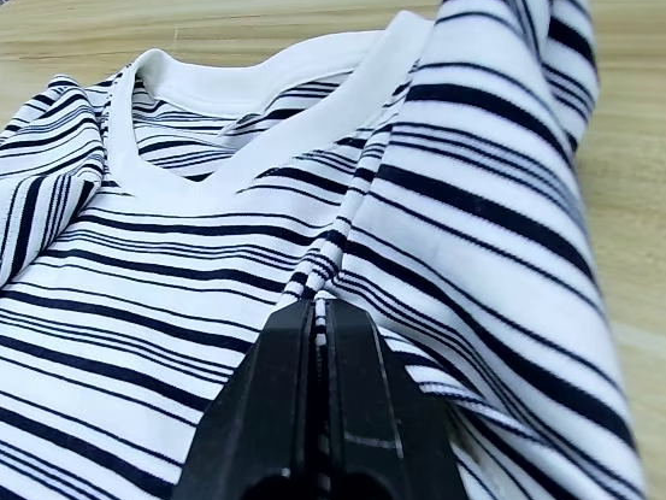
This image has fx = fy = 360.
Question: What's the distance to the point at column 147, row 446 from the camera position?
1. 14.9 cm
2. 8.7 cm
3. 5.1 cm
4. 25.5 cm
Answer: 2

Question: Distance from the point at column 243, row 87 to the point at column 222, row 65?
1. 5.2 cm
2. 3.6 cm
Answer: 1

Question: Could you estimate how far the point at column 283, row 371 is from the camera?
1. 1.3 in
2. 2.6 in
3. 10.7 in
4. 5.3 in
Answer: 2

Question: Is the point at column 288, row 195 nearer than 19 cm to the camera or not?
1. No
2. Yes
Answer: 2

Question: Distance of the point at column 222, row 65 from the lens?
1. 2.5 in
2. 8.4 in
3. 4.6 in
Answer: 2

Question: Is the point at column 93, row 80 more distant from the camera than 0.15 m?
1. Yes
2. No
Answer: 1

